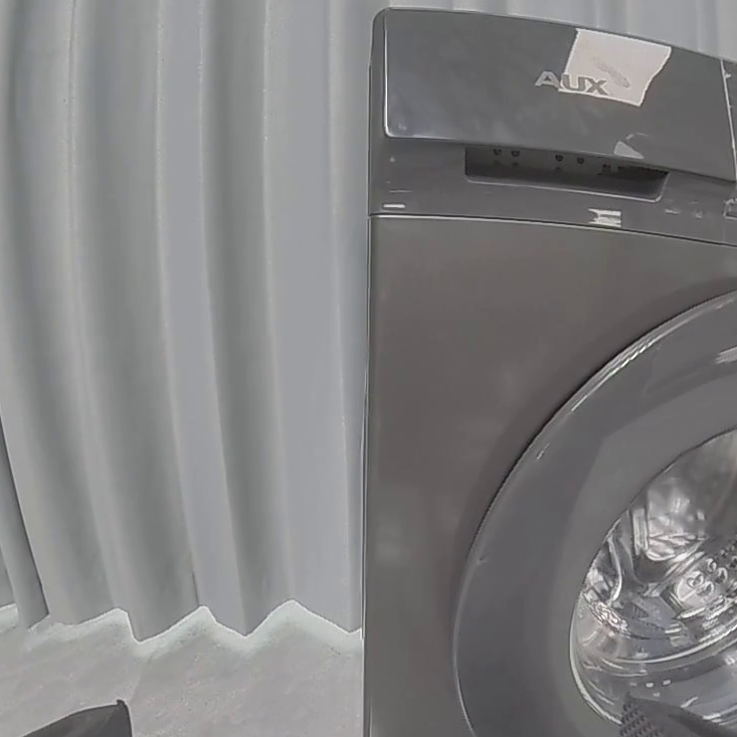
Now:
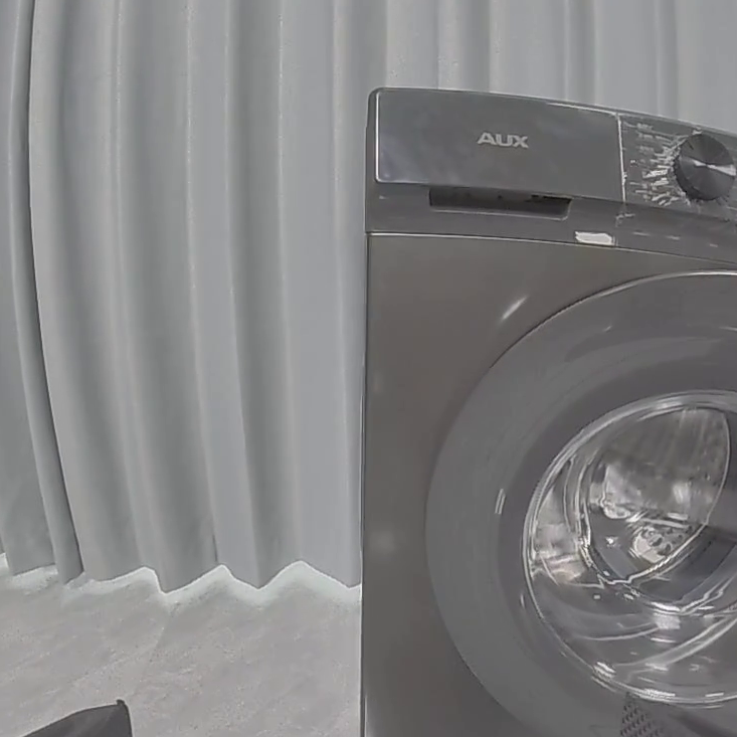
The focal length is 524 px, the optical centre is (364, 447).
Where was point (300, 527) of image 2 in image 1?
[291, 564]
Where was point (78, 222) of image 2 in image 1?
[33, 217]
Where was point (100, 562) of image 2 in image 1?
[65, 604]
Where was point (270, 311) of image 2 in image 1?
[254, 318]
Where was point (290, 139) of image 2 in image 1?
[275, 116]
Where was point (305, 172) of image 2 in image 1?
[293, 154]
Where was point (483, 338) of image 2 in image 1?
[538, 371]
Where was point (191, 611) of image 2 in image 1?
[169, 659]
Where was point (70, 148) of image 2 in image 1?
[23, 132]
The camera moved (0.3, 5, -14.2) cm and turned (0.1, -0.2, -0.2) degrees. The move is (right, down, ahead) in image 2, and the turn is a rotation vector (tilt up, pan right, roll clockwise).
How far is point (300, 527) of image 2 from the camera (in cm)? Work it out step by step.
Match in image 1: (291, 564)
Lens distortion: small
Without the rotation = (291, 564) rotated by (-0.1, 0.2, 0.2) degrees = (292, 565)
Parallax in y = 565 - 527 = 38 px
Pixels from centre = 565 - 447 = 118 px
Depth = (focal length * move down - pixels from centre * move ahead) / parallax = (524 * 5 - 118 * (-14.2)) / 38 = (2620 - (-1675.6)) / 38 = 4295.6 / 38 = 113.0 cm
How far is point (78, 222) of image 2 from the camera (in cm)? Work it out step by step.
Match in image 1: (33, 217)
Lens distortion: too large to triangulate
Depth ~ 87.7 cm
